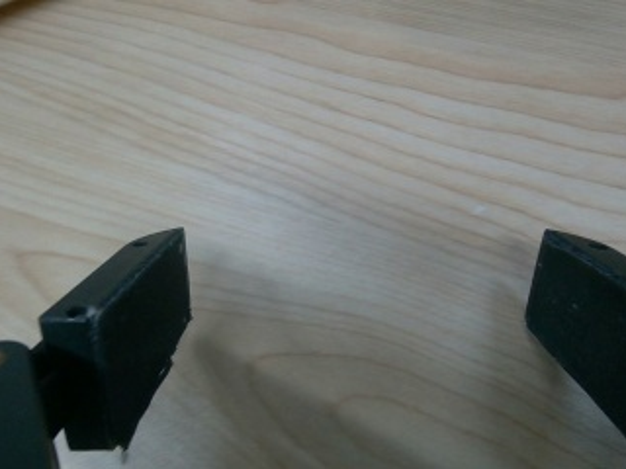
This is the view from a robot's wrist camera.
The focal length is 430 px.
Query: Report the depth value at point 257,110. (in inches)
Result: 5.5
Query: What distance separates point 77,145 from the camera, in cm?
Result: 14.1
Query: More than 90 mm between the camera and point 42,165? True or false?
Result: True.
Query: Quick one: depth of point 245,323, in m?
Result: 0.120
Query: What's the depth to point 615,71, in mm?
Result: 136
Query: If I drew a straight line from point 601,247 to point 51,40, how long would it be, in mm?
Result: 198
